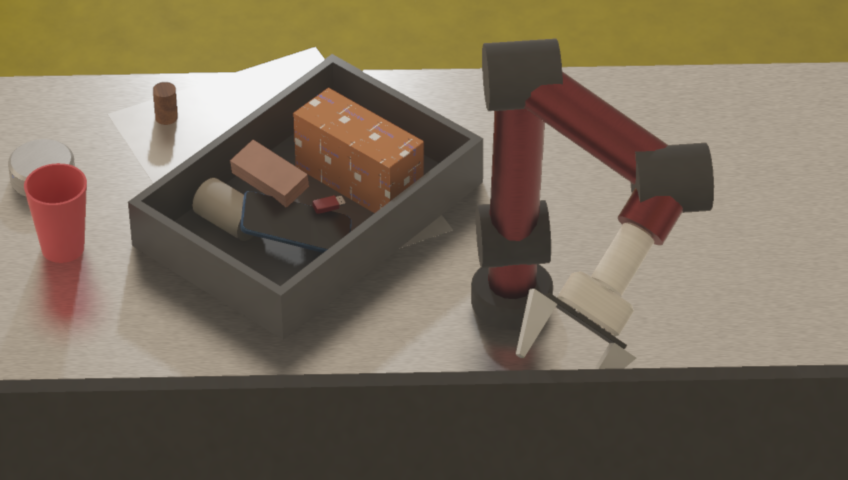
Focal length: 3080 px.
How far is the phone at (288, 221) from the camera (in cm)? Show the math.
Real size ≈ 13.3 cm
Edges: (242, 210), (344, 236)
Apparent size = √((344 − 242)² + (236 − 210)²) = 105 px
Depth = focal length × real size ÷ apparent size = 3080 × 13.3 ÷ 105 = 390.1 cm
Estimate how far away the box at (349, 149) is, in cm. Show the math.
Real size ≈ 17.5 cm
Edges: (294, 117), (411, 184)
Apparent size = √((411 − 294)² + (184 − 117)²) = 135 px
Depth = focal length × real size ÷ apparent size = 3080 × 17.5 ÷ 135 = 399.3 cm
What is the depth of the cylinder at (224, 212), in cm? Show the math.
Real size ≈ 4.8 cm
Edges: (217, 225), (237, 192)
Apparent size = √((237 − 217)² + (225 − 192)²) = 39 px
Depth = focal length × real size ÷ apparent size = 3080 × 4.8 ÷ 39 = 379.1 cm
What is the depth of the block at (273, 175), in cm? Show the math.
Real size ≈ 9.8 cm
Edges: (238, 153), (300, 193)
Apparent size = √((300 − 238)² + (193 − 153)²) = 74 px
Depth = focal length × real size ÷ apparent size = 3080 × 9.8 ÷ 74 = 407.9 cm
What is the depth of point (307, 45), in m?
5.21
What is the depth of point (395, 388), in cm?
334.4
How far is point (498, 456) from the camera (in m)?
3.42
